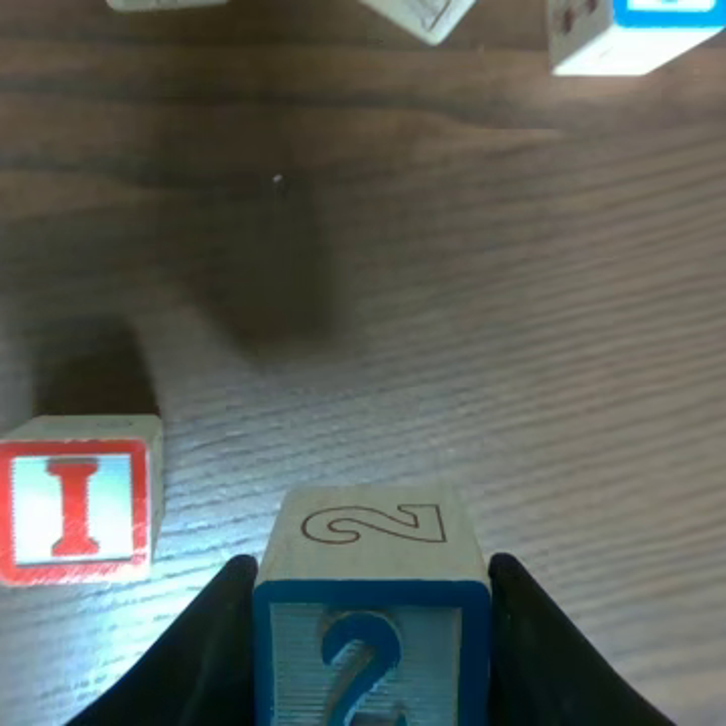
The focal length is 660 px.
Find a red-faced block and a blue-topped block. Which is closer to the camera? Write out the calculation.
Red-faced block: pixel (79, 462), depth ≈ 13.4 cm
Blue-topped block: pixel (612, 37), depth ≈ 15.4 cm
Depths: 13.4 < 15.4
Closer to the camera: red-faced block
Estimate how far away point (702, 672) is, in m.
0.203
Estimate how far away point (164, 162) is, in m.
0.160
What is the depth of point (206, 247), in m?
0.163
